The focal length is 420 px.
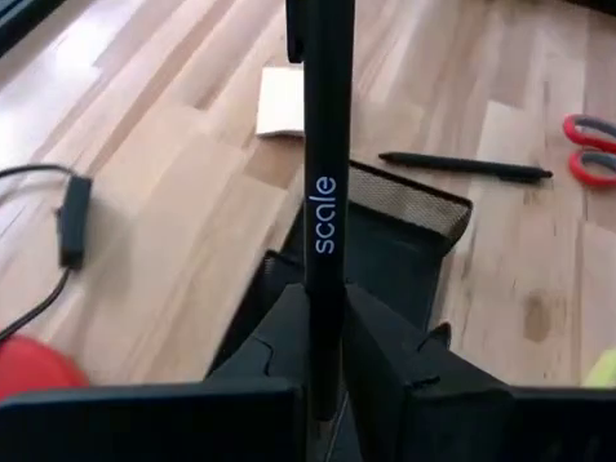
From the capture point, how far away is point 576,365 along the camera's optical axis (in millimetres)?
278

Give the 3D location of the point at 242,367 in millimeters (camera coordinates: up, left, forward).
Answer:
(-21, 10, 64)

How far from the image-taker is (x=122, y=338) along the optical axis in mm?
254

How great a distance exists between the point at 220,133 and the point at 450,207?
7.34 inches

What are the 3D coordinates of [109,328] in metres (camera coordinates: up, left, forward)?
(-0.061, 0.124, 0.256)

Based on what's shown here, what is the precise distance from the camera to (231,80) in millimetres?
367

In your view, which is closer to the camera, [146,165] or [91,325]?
[91,325]

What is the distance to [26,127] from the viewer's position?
1.046ft

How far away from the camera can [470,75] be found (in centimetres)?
40.5

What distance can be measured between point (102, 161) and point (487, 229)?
0.297 meters

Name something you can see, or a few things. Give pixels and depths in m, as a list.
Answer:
- pen (322, 192): 0.087 m

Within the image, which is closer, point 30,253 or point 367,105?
point 30,253

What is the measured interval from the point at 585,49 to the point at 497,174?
0.729 feet

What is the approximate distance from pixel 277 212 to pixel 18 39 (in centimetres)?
28.4

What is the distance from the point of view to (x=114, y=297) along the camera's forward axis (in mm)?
265

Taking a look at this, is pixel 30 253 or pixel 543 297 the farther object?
pixel 543 297

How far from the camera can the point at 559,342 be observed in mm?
284

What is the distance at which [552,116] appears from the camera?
390 mm
